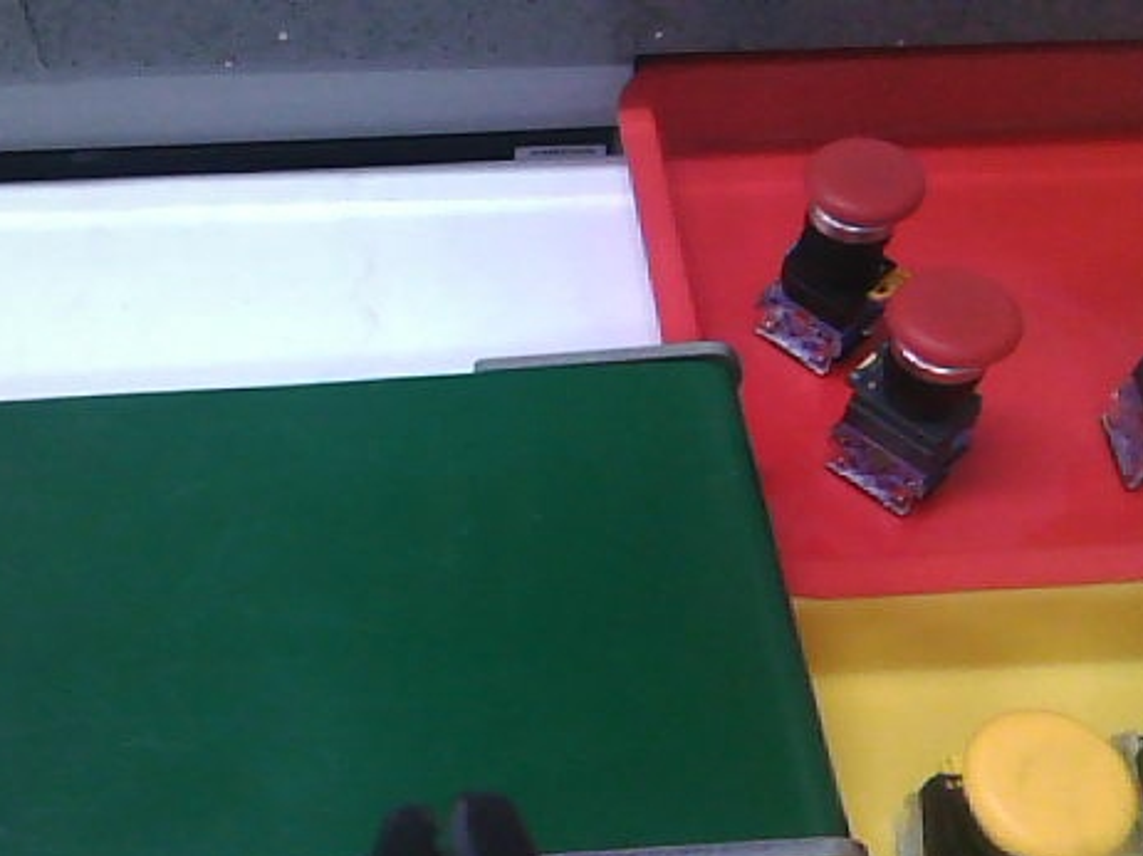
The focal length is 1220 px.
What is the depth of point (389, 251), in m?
0.486
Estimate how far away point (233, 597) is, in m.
0.322
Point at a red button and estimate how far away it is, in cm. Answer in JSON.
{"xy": [869, 184], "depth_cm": 38.7}
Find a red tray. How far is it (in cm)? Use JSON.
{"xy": [1082, 162], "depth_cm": 49.8}
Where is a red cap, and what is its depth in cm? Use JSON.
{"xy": [956, 322], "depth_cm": 35.3}
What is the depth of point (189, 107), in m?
0.492
